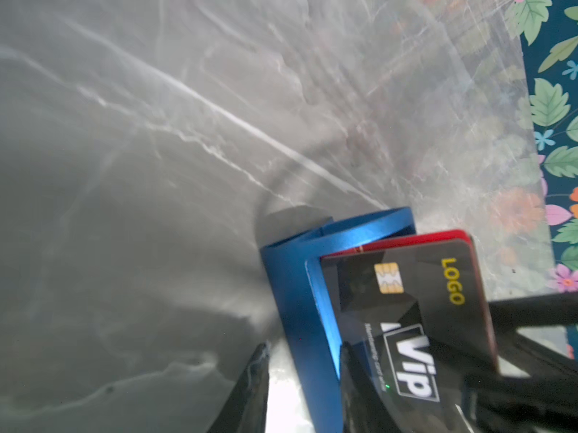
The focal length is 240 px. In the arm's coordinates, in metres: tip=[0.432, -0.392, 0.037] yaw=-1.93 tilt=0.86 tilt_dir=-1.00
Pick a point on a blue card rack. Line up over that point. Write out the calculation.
Blue card rack: pixel (291, 257)
Going straight down, the gripper lands at: (309, 353)
Error right in the image ~ -0.012 m
Error up in the image ~ 0.035 m
Image right, in the arm's axes = (cos(yaw), sin(yaw)) = (cos(-1.93), sin(-1.93)) = (-0.352, -0.936)
Image up, in the arm's axes = (-sin(yaw), cos(yaw)) = (0.936, -0.352)
Move = error right * image right + error up * image up = -0.012 * (-0.352, -0.936) + 0.035 * (0.936, -0.352) = (0.037, -0.001) m
Target = tip + move = (0.432, -0.392) + (0.037, -0.001) = (0.469, -0.393) m
Length of the move = sqrt(0.037**2 + (-0.001)**2) = 0.037 m
Already lined up (within 0.02 m)? 0.037 >= 0.02, so no
